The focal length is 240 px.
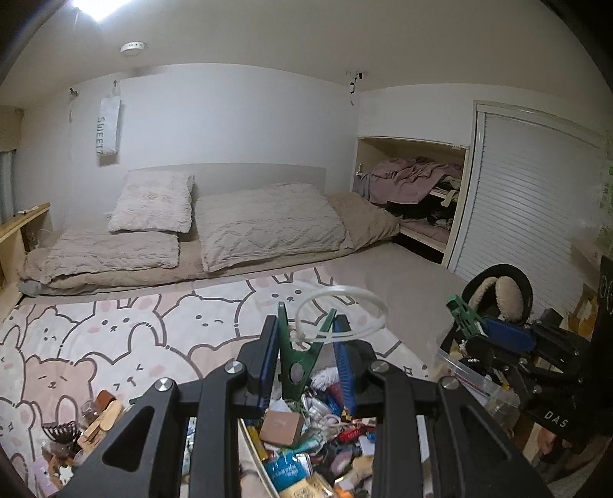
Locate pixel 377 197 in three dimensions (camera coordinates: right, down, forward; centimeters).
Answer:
(44.9, -40.6, 137.0)

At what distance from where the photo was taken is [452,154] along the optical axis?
3.367 ft

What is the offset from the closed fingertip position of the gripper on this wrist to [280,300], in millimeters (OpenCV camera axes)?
(-82, 93, 663)

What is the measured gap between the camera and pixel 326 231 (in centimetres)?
110.1

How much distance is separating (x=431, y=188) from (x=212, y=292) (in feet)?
3.67

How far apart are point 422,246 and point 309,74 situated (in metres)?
1.22

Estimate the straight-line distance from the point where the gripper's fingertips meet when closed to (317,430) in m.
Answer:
0.36

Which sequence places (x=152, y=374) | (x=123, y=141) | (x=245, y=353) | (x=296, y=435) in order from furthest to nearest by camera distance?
(x=123, y=141)
(x=152, y=374)
(x=296, y=435)
(x=245, y=353)

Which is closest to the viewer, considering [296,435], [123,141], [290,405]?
[296,435]

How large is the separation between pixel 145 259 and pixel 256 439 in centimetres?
75.9

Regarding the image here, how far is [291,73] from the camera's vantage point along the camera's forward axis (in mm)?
1046

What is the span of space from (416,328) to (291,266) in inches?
22.22

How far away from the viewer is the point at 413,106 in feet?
3.22

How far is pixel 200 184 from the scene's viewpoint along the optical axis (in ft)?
3.68

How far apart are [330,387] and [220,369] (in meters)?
0.46

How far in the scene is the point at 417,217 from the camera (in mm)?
1289

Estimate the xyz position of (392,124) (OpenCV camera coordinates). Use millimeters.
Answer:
(518, -815, 1150)

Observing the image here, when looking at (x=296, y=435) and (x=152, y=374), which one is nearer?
(x=296, y=435)

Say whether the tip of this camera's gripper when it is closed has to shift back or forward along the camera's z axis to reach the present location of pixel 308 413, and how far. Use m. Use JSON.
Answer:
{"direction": "forward", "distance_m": 0.262}

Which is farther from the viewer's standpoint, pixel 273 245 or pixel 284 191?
pixel 284 191

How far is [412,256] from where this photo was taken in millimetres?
1160

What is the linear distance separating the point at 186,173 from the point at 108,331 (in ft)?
2.72

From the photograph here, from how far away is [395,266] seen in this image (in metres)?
1.05

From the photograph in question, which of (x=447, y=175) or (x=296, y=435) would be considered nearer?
(x=296, y=435)

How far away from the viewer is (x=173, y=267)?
31.95 inches

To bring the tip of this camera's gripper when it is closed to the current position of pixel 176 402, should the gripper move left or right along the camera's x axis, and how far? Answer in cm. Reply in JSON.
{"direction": "left", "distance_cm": 4.3}

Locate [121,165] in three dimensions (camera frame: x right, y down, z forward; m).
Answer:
(-0.942, -0.501, 0.860)
